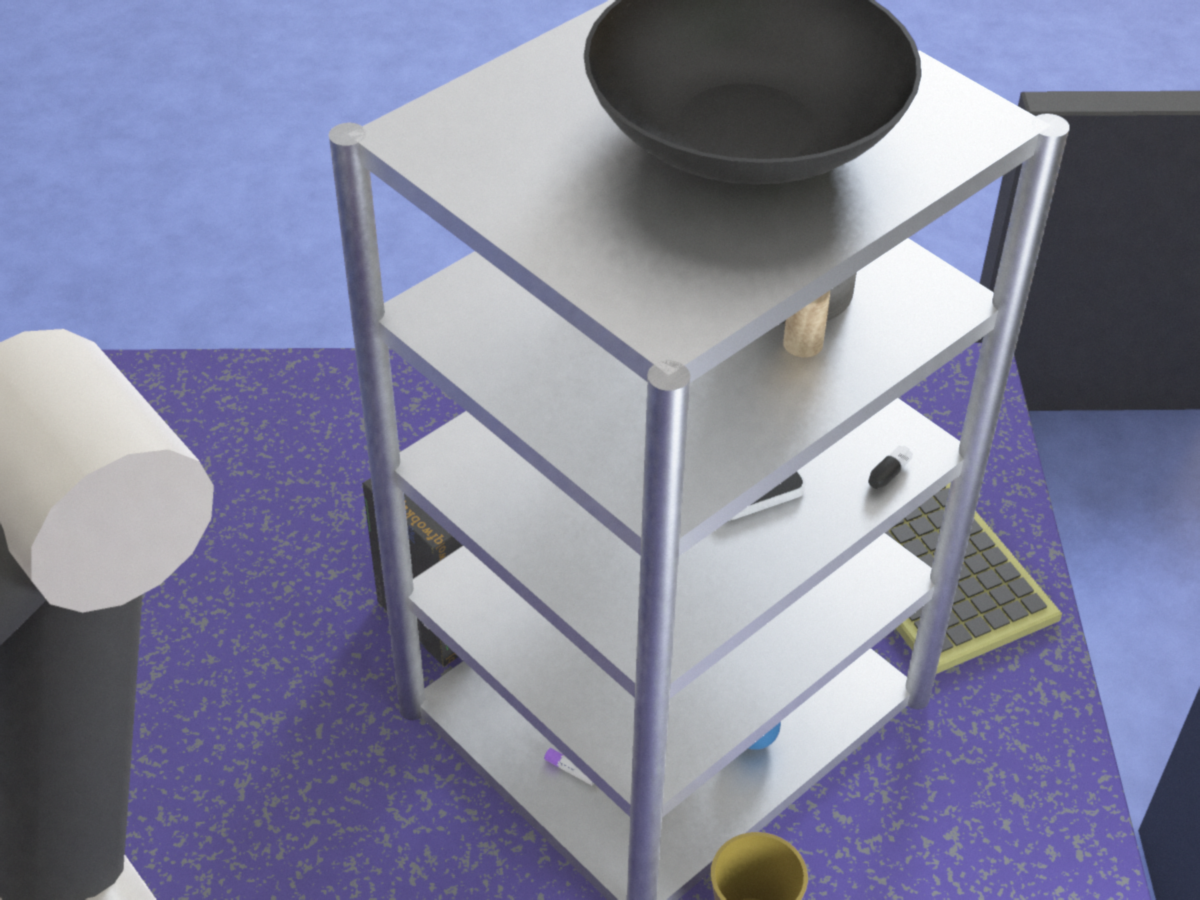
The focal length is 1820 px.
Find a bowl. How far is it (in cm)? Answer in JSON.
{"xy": [753, 82], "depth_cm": 108.7}
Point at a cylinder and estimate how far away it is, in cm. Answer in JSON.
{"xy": [807, 328], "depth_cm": 111.5}
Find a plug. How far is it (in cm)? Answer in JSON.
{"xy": [889, 467], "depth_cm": 124.3}
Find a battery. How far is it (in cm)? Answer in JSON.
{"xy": [565, 764], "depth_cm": 141.4}
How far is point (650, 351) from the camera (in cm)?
93.4
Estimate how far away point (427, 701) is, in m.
1.465
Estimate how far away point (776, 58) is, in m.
1.094
